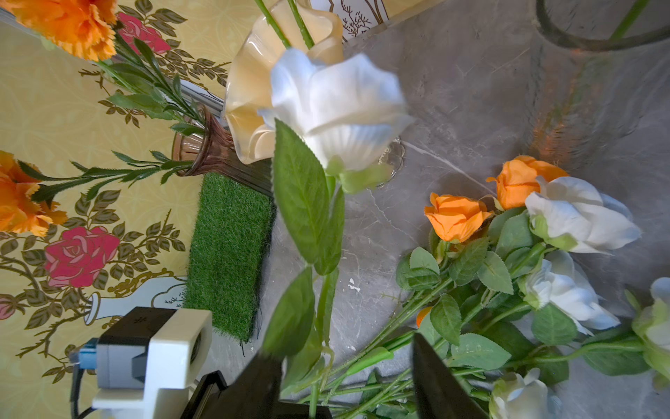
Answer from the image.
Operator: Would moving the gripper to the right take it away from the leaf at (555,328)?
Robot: No
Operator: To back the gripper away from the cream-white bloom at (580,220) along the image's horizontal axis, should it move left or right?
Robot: Left
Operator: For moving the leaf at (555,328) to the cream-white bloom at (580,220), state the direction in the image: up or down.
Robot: Up
